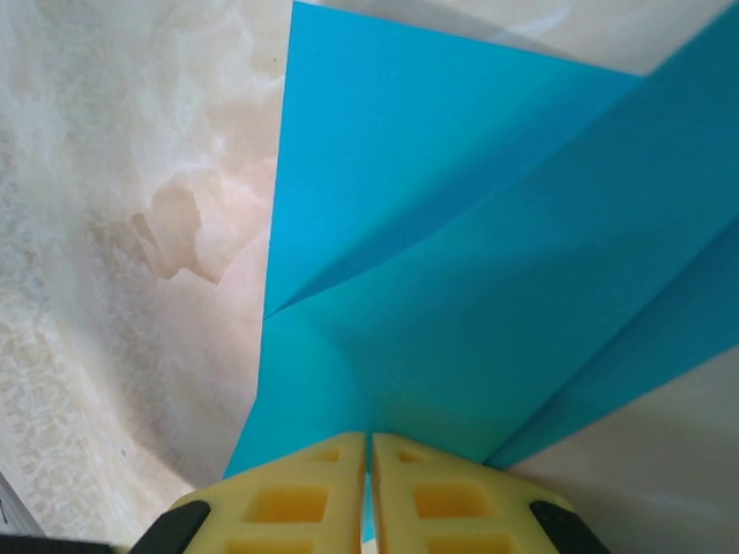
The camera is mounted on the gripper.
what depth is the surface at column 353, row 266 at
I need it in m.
0.085 m
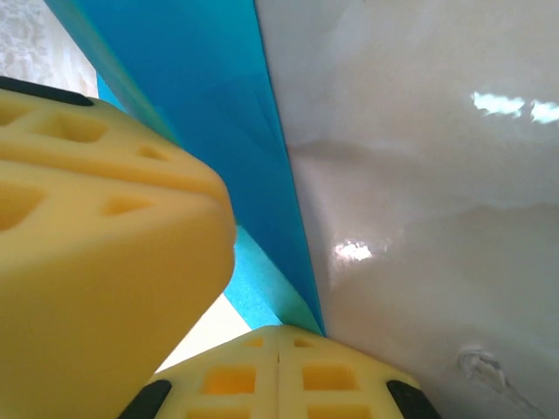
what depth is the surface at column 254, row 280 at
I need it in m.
0.093 m
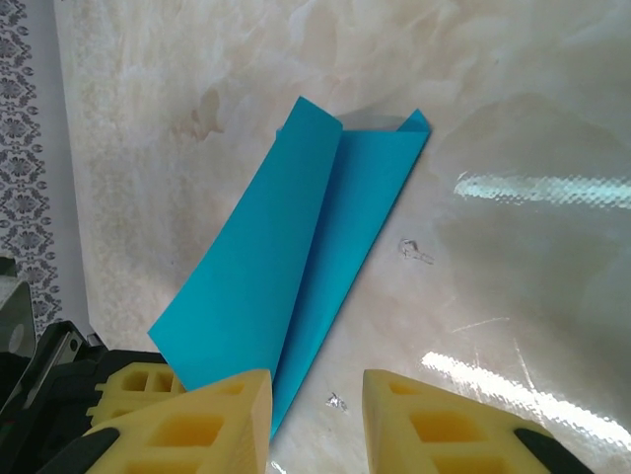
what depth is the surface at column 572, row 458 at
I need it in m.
0.056 m
